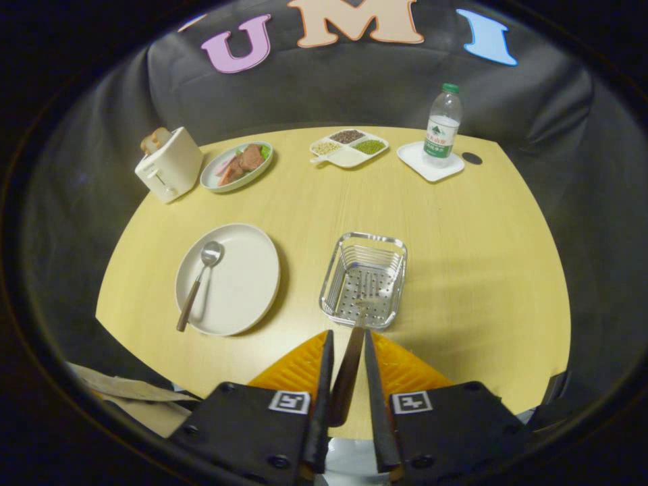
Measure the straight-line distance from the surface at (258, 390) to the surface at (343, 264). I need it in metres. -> 0.228m
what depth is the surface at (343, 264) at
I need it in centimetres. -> 28.5cm
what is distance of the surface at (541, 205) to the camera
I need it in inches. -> 19.5in
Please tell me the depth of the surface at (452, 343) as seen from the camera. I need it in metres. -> 0.238m
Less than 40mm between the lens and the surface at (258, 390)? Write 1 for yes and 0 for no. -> 0
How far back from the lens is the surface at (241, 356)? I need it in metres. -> 0.283m
